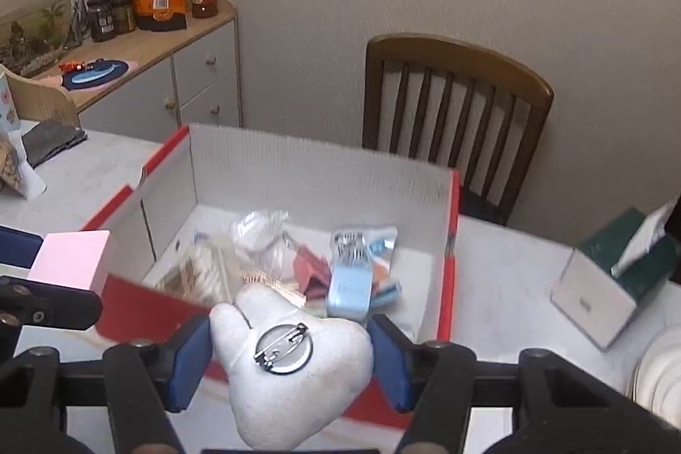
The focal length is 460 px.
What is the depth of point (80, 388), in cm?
8.4
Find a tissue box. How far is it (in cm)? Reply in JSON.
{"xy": [596, 300], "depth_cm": 36.0}
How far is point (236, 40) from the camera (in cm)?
116.6
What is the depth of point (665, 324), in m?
0.376
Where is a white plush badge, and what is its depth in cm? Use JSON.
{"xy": [278, 411], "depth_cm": 12.0}
